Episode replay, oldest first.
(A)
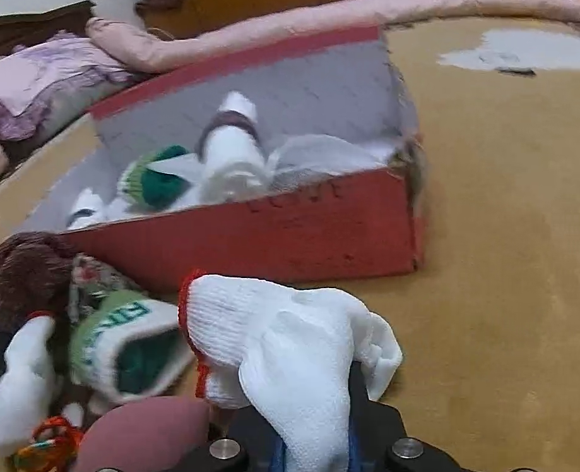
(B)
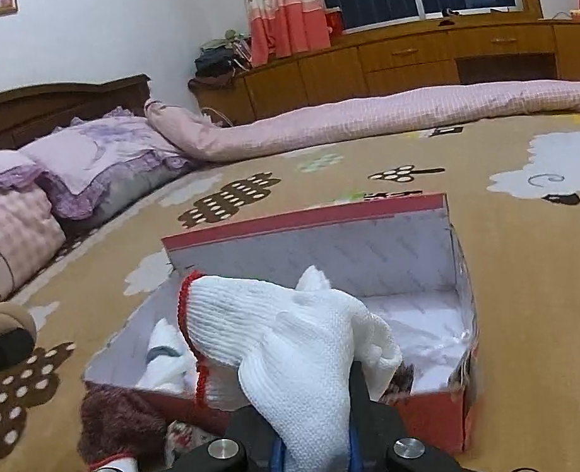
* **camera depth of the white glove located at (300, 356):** 95 mm
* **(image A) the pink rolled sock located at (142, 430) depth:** 105 mm
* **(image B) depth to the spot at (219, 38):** 2691 mm
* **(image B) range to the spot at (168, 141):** 1288 mm
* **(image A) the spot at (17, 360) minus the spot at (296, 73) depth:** -131 mm
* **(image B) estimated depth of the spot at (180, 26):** 2449 mm
